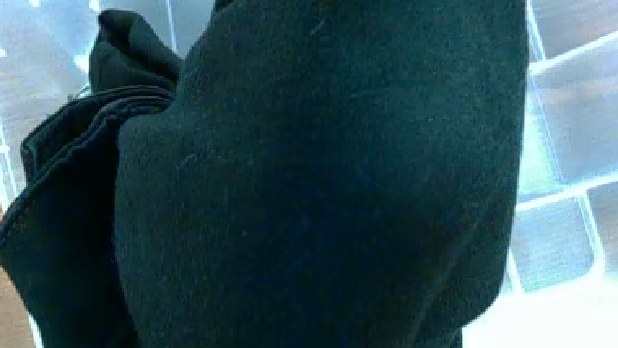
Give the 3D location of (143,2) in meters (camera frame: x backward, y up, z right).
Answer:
(-0.305, 0.098, -0.095)

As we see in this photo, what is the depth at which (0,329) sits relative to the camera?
1.174ft

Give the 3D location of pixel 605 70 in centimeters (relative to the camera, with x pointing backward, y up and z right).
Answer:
(-36.7, 6.9, 20.0)

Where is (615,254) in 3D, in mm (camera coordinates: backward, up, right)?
(-396, -60, 228)

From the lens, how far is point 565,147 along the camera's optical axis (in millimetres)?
408

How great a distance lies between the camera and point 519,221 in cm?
40.8

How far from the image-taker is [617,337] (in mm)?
400

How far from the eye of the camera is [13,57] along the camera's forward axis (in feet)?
0.896

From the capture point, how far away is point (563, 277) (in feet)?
1.336

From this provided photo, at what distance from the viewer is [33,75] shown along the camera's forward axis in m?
0.287

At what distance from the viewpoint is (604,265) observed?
40.6cm

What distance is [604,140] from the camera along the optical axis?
378mm
